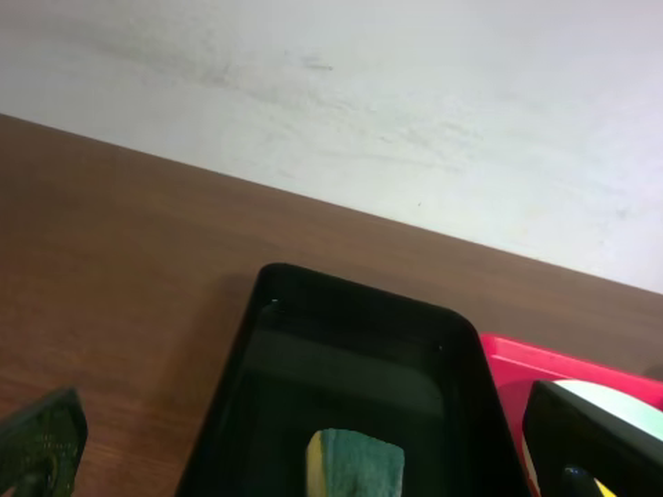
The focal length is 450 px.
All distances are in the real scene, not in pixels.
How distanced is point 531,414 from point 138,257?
374 millimetres

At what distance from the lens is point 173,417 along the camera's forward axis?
27.4 cm

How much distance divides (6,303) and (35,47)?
385mm

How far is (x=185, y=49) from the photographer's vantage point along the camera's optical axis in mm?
530

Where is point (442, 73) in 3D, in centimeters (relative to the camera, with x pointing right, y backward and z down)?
(13.2, -54.2, -20.9)

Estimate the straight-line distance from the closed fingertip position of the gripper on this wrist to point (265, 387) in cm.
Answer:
23.1

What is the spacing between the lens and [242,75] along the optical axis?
54.4 cm

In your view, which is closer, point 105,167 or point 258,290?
point 258,290

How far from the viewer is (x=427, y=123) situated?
0.571 m

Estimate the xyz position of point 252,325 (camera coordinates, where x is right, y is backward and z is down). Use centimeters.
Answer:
(-6.2, -34.7, 6.0)

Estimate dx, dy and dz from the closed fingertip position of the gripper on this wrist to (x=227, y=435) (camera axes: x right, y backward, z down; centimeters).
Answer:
(-5.8, -17.7, 8.1)

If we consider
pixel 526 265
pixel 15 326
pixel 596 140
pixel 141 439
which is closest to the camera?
pixel 141 439

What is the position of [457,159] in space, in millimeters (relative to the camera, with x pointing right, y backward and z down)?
(163, -592, -116)

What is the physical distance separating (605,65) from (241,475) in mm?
580

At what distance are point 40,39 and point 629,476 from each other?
674 mm

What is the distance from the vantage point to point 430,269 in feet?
1.786

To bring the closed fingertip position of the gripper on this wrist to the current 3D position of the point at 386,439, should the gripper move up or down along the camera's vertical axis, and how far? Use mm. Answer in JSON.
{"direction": "down", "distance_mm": 96}

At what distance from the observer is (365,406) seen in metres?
0.326

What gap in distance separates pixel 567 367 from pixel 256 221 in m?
0.353

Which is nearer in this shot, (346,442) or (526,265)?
(346,442)

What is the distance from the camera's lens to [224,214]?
1.684 feet

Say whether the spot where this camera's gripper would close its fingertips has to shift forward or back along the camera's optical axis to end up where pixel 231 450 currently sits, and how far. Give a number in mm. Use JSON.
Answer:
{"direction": "forward", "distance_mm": 169}

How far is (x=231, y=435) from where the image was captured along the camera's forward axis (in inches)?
10.75

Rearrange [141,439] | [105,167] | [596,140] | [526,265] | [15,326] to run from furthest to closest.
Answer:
[526,265] → [596,140] → [105,167] → [15,326] → [141,439]

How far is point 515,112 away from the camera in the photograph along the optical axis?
563 mm

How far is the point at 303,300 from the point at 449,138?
1.043ft
